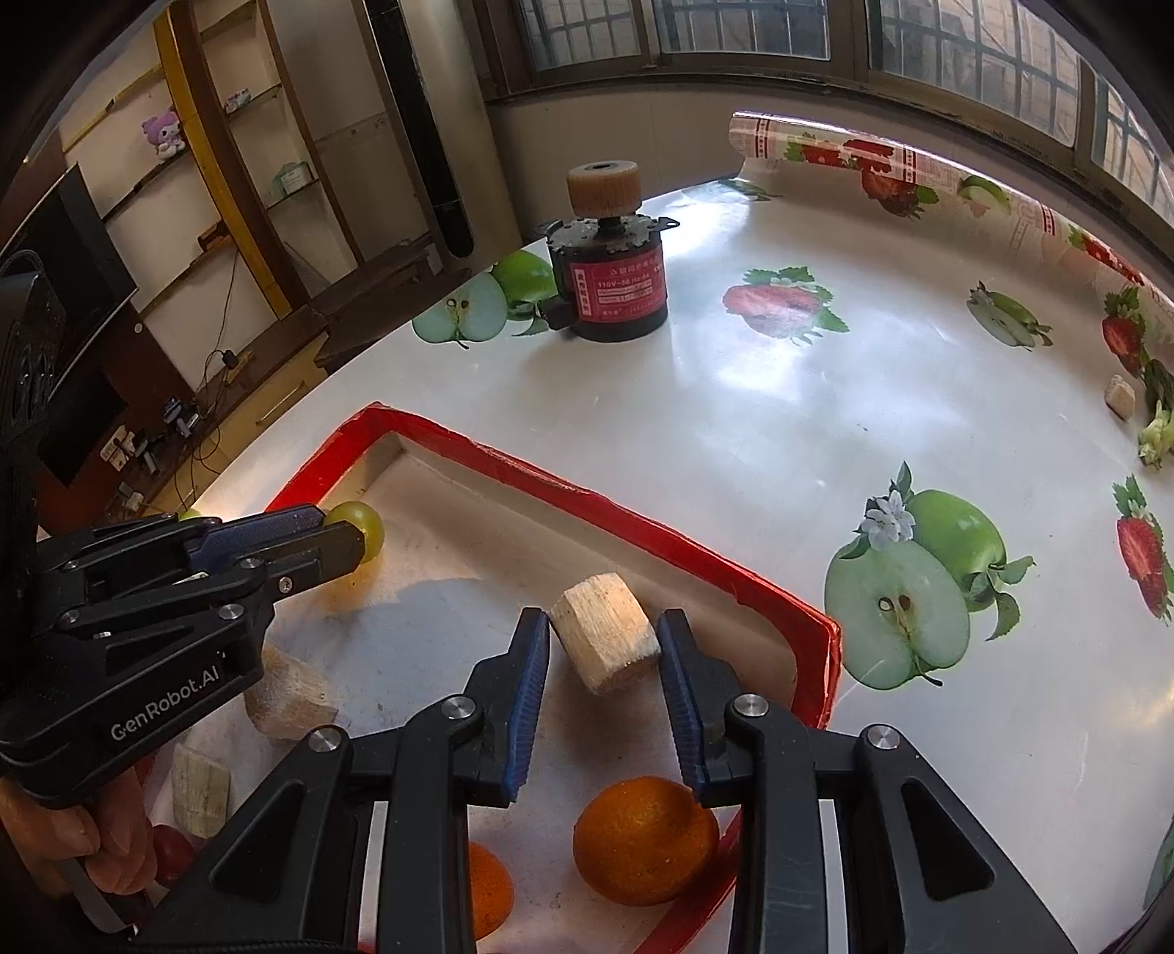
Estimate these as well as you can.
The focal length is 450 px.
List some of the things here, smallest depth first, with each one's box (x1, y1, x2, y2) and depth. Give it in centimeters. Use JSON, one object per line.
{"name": "orange fruit", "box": [573, 776, 719, 906], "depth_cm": 7.8}
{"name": "round wooden block", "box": [566, 160, 642, 219], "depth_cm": 16.3}
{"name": "red white tray", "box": [188, 405, 840, 954], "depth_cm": 16.6}

